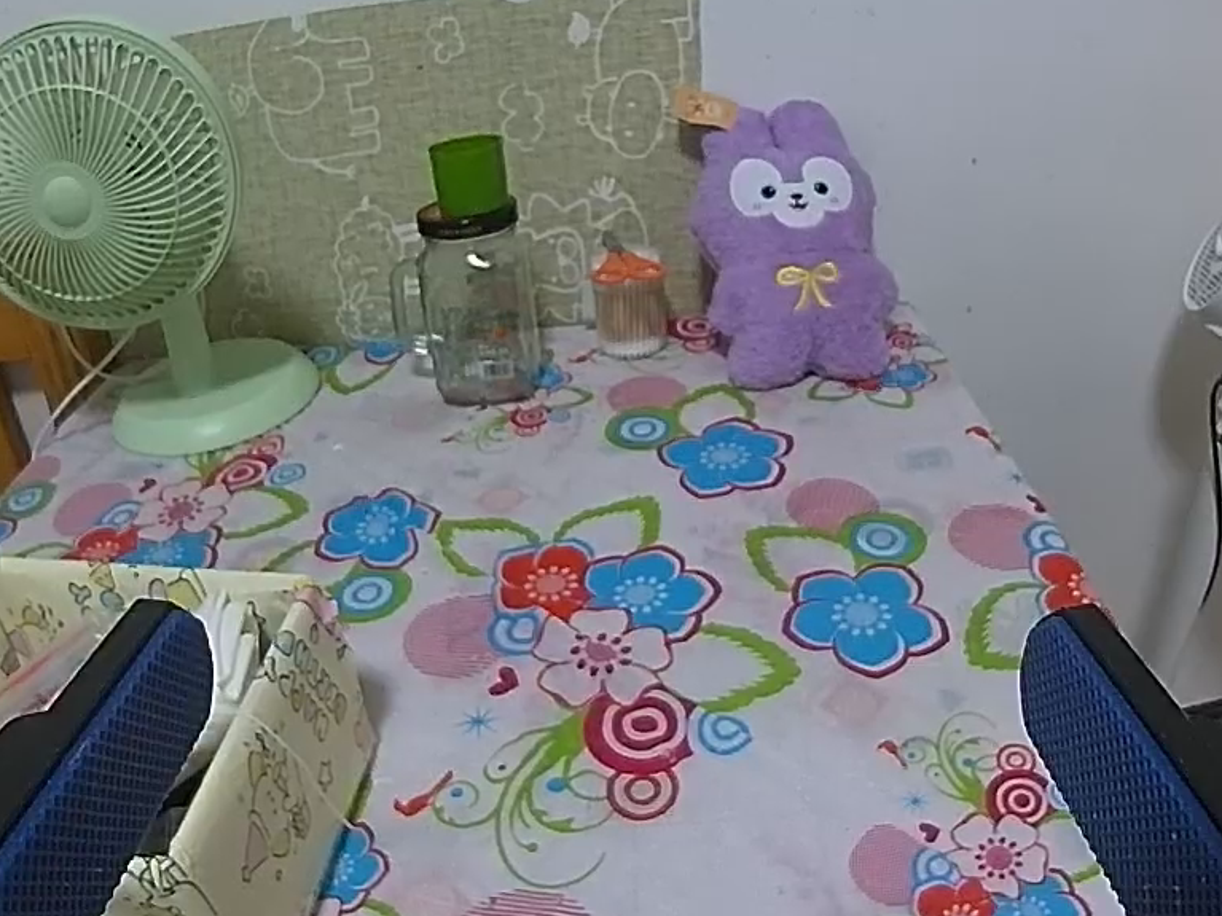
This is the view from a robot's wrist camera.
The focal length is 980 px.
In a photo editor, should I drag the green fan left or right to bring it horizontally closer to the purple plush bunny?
Right.
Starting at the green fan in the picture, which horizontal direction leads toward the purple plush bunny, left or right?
Right.
